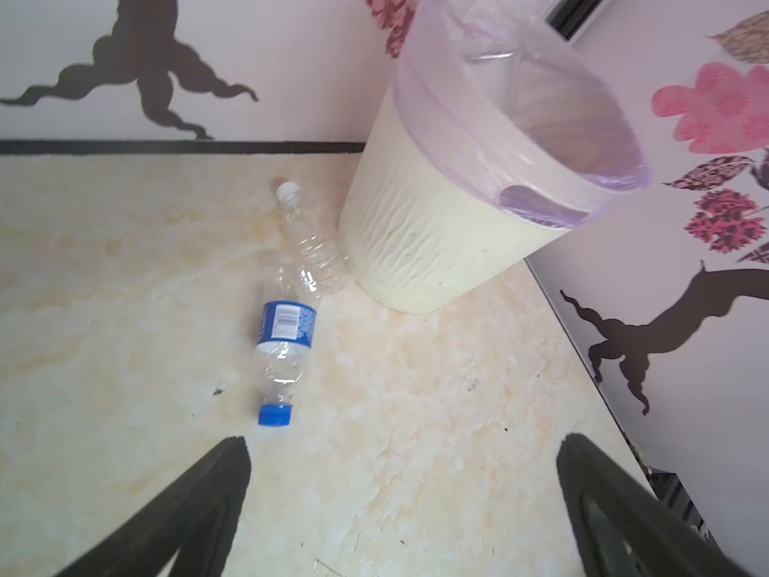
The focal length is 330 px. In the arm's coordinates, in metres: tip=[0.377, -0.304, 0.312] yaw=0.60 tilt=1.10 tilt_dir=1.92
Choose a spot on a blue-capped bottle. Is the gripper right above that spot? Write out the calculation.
Blue-capped bottle: at (284, 345)
Going straight down, the gripper lands at: (263, 486)
Offset right in the picture ≈ -0.009 m, ignoring height (the point only appears right of the landing spot because of the viewpoint)
Offset up in the picture ≈ 0.115 m
Picture right, in the arm's axes = (cos(yaw), sin(yaw)) = (cos(0.60), sin(0.60)) = (0.825, 0.565)
Picture up, in the arm's axes = (-sin(yaw), cos(yaw)) = (-0.565, 0.825)
Move = offset right × picture right + offset up × picture up = -0.009 × (0.825, 0.565) + 0.115 × (-0.565, 0.825) = (-0.072, 0.090) m
New position = tip + move = (0.377, -0.304) + (-0.072, 0.090) = (0.305, -0.214) m
Length of the move = √((-0.072)² + 0.090²) = 0.115 m
Lined up (within 0.02 m)? 0.115 ≥ 0.02, so no
